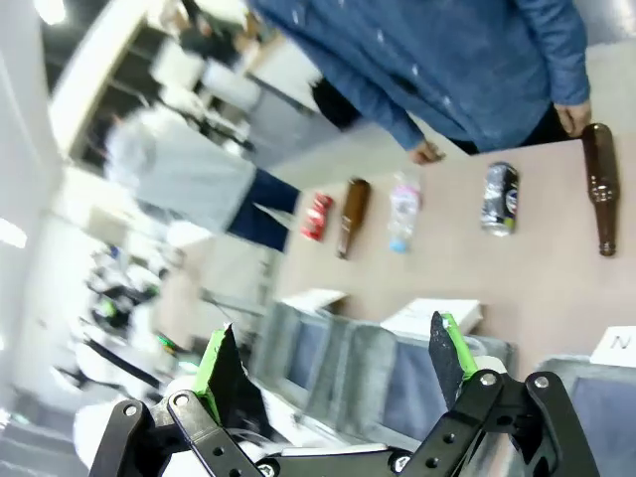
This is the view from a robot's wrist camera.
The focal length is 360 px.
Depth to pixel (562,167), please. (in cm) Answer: Around 48.3 cm.
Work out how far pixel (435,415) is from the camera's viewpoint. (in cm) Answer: Around 52.8 cm.
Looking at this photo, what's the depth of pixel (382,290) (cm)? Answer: Around 72.6 cm.
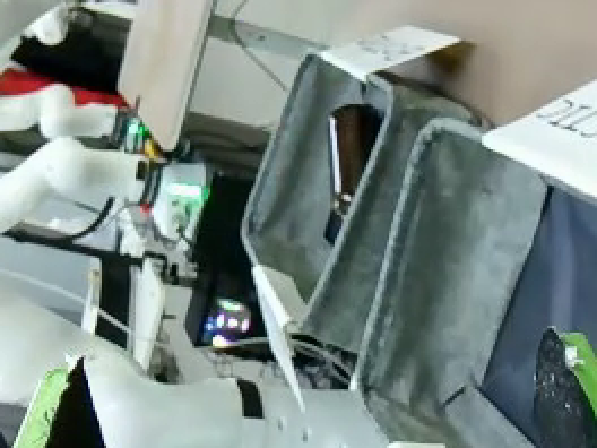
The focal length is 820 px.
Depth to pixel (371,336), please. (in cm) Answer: Around 58.8 cm.
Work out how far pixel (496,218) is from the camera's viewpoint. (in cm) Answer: Around 57.5 cm.
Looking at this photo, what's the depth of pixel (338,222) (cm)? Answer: Around 87.0 cm.
